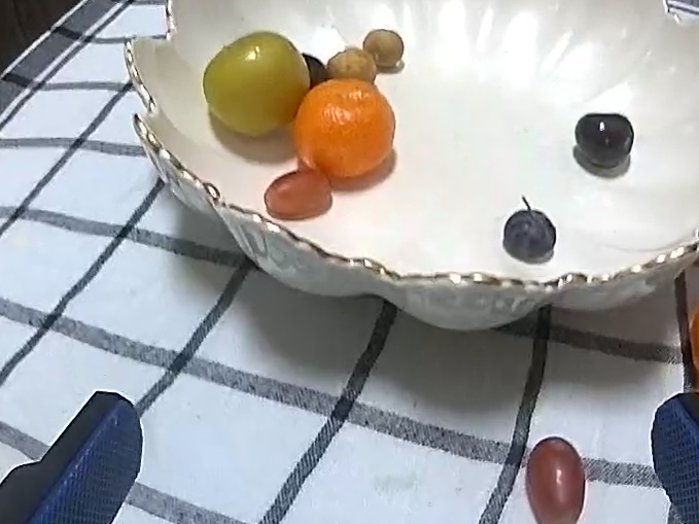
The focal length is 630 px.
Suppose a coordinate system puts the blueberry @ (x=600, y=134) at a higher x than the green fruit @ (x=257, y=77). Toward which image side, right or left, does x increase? Right
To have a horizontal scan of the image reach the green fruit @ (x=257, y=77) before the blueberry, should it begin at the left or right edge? Left
